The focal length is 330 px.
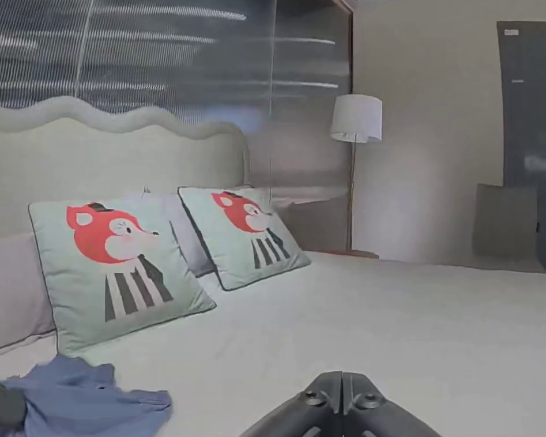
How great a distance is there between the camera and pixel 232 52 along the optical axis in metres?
1.738

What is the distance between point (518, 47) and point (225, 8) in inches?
92.16

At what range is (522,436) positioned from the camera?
0.879ft

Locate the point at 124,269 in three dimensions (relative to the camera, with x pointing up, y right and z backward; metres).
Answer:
(-0.115, -0.361, -0.744)

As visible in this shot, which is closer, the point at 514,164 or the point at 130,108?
the point at 130,108

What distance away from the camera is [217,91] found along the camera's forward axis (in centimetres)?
167.8

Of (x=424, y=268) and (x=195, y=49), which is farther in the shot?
(x=195, y=49)

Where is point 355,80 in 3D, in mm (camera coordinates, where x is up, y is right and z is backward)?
(1341, 740, -2916)

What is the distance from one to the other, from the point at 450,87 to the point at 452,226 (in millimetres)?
1222

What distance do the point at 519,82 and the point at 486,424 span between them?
2.815 m

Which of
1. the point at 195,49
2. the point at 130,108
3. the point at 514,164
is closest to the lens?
the point at 130,108

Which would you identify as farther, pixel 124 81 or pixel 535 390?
pixel 124 81

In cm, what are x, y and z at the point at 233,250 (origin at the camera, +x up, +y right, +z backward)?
(-10.4, -13.4, -108.8)

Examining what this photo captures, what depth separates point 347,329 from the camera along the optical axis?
2.246 ft

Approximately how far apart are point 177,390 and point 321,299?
0.512m

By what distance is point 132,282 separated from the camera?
0.735m

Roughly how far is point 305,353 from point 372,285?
465 millimetres

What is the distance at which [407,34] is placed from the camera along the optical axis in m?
2.570

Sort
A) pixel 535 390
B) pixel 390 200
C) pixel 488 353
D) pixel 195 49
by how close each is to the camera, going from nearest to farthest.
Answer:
pixel 535 390, pixel 488 353, pixel 195 49, pixel 390 200

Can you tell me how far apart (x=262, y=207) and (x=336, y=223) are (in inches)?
62.57

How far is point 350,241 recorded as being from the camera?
298.3 centimetres

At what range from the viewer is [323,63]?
255.5cm

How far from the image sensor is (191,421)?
409 mm
